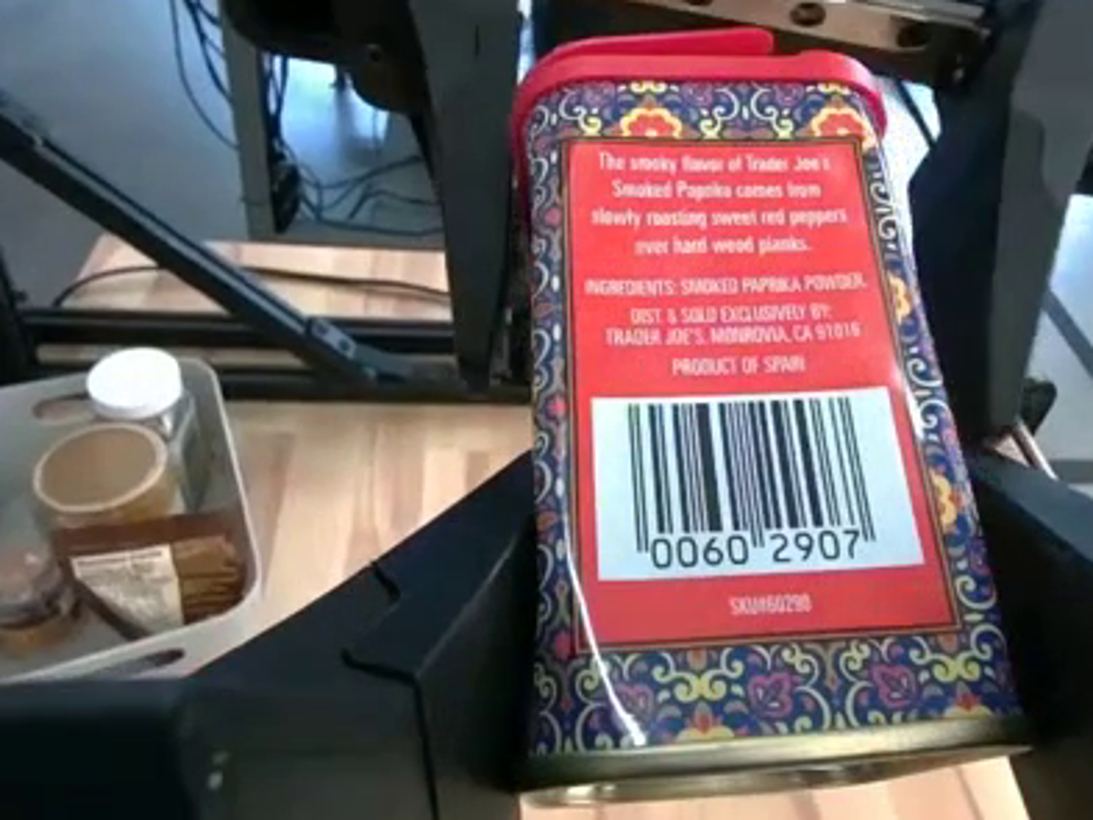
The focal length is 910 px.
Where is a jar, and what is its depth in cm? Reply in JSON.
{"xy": [137, 393], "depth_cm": 48.7}
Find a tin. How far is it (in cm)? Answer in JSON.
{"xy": [774, 654], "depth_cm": 7.6}
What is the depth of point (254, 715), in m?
0.041
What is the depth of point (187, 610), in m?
0.447
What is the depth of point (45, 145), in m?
0.502
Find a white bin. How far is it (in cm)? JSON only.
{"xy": [6, 421], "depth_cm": 50.6}
